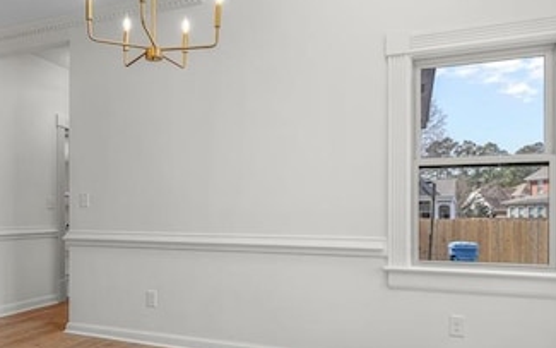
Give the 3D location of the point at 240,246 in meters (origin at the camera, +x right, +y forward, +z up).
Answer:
(-0.28, 3.47, -0.51)

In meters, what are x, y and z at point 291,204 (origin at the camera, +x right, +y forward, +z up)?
(0.08, 3.40, -0.22)

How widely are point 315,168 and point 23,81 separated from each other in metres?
3.27

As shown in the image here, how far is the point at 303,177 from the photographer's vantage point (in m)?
3.38

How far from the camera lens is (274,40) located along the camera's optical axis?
3.52 meters

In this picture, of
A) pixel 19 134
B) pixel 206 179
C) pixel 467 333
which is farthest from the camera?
pixel 19 134

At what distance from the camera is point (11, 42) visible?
4328mm

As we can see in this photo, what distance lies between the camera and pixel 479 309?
120 inches

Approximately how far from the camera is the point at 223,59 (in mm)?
3621

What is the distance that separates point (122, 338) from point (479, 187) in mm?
2743

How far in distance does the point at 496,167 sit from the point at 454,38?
796 mm

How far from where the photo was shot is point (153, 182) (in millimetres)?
3747

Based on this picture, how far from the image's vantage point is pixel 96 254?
12.7ft

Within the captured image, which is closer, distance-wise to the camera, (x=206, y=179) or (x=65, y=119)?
(x=206, y=179)

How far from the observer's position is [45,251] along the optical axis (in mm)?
4993

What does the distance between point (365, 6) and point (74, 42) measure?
92.0 inches

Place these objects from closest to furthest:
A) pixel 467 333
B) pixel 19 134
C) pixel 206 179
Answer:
1. pixel 467 333
2. pixel 206 179
3. pixel 19 134

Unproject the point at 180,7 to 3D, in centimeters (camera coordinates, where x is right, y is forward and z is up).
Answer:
(-75, 380, 123)

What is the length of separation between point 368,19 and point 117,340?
2.91 metres

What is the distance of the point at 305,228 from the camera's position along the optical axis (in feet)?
11.0

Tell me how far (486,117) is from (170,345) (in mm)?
2608

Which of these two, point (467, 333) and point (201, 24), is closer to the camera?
point (467, 333)
